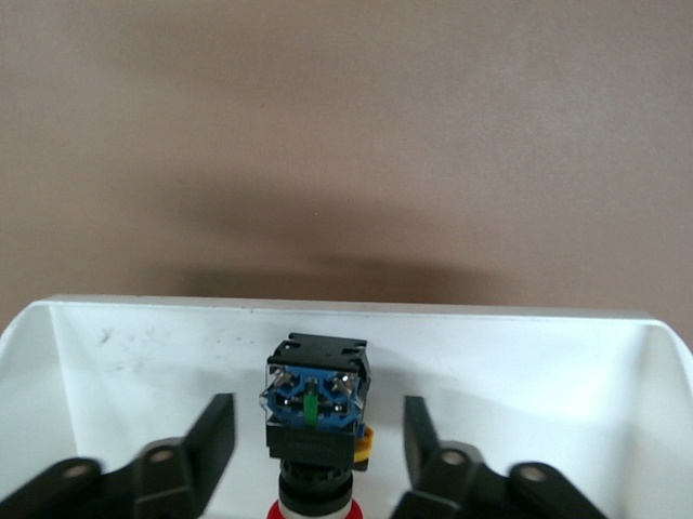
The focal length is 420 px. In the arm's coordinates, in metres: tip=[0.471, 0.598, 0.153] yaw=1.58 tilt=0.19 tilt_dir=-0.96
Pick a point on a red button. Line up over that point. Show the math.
Red button: pixel (315, 417)
Going straight down, the gripper lands at: (321, 413)
Offset right in the image ≈ 0.001 m
Offset up in the image ≈ 0.007 m
Image right, in the arm's axes = (cos(yaw), sin(yaw)) = (cos(1.58), sin(1.58)) = (-0.009, 1.000)
Image up, in the arm's axes = (-sin(yaw), cos(yaw)) = (-1.000, -0.009)
Move = offset right * image right + offset up * image up = 0.001 * (-0.009, 1.000) + 0.007 * (-1.000, -0.009) = (-0.007, 0.001) m
Goal = tip + move = (0.471, 0.598) + (-0.007, 0.001) = (0.464, 0.599) m
Distance to move = sqrt((-0.007)^2 + 0.001^2) = 0.007 m
Lined up already (within 0.02 m)? 0.007 < 0.02, so yes
